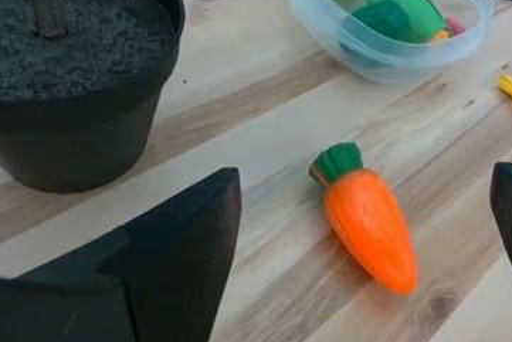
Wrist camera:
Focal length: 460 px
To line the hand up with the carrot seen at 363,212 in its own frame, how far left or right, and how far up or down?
The gripper should go 1.3 centimetres to the right and 8.8 centimetres down.

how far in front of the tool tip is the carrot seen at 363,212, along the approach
The carrot seen at 363,212 is 12.5 centimetres ahead.

